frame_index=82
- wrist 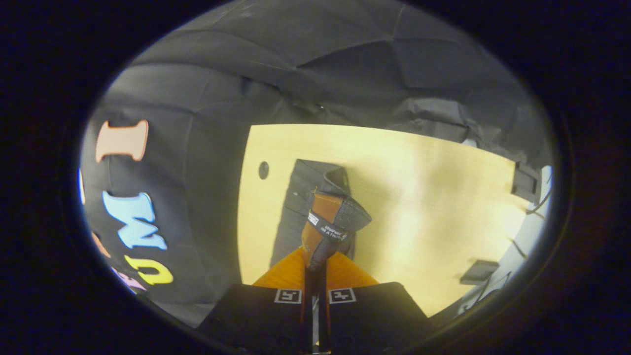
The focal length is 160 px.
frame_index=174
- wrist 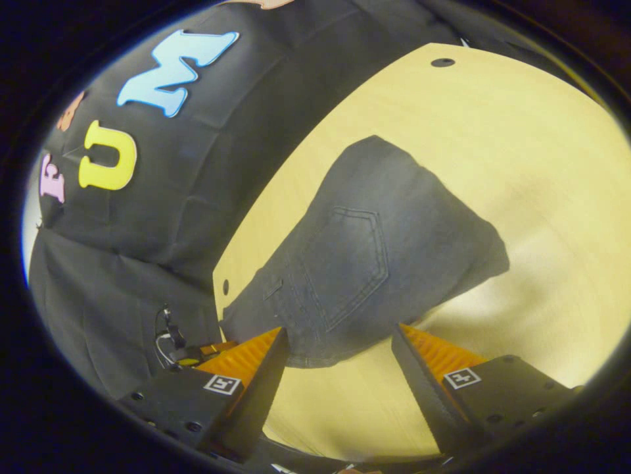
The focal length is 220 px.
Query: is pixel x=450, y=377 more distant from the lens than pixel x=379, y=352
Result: no
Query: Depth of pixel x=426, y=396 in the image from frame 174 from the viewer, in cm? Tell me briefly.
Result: Around 6.1 cm.
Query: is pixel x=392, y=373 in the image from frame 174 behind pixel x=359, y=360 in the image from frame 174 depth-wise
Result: no
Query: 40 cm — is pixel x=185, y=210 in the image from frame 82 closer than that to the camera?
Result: no
